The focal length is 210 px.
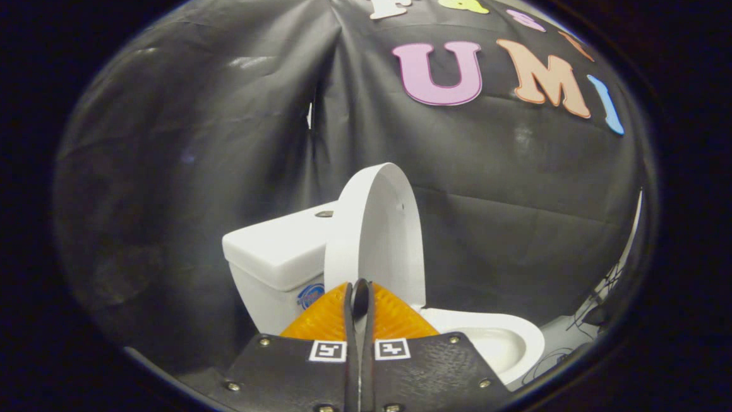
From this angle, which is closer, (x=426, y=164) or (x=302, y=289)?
(x=302, y=289)

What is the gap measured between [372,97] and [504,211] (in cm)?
64.1

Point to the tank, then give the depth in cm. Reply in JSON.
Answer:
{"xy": [280, 253], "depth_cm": 18.7}

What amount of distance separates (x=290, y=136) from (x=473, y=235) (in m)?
0.667

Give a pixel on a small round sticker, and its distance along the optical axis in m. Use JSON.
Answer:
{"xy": [310, 295], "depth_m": 0.197}

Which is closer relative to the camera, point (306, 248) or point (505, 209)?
point (306, 248)

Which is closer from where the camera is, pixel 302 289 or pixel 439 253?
pixel 302 289

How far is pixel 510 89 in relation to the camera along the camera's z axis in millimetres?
449

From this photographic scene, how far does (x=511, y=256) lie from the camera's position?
54.3cm

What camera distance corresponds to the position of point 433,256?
0.679m

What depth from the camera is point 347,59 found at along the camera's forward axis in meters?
0.638

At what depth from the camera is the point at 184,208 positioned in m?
0.341

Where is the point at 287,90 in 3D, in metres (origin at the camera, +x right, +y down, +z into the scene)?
(-0.228, -0.390, 0.484)

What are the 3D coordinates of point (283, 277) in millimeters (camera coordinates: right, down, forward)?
(-76, 76, 172)

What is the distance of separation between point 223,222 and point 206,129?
26.8 cm

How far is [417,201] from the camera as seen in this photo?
67.9cm

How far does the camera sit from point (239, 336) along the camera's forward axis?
1.359 ft

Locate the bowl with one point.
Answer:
[501, 341]

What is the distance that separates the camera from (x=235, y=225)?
1.459 ft

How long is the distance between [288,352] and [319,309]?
4.4 cm
